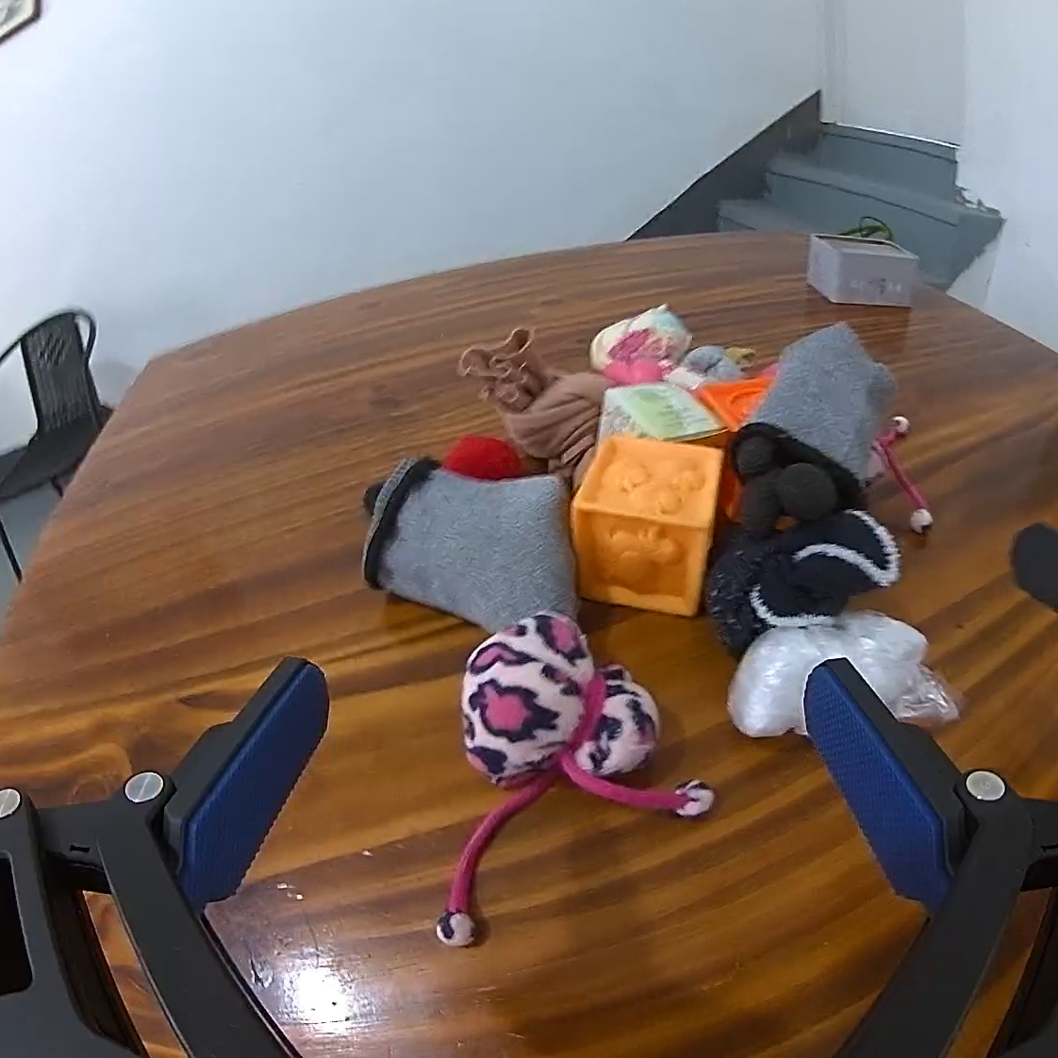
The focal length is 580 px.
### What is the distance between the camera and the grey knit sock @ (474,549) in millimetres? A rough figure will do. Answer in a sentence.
The image puts the grey knit sock @ (474,549) at a depth of 234 millimeters.

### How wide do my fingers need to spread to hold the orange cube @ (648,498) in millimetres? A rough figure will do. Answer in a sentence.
Side to side, the width of the orange cube @ (648,498) is about 55 millimeters.

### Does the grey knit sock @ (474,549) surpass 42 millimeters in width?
yes

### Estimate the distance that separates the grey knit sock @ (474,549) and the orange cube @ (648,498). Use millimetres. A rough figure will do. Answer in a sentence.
The estimated distance from the orange cube @ (648,498) to the grey knit sock @ (474,549) is 73 millimeters.

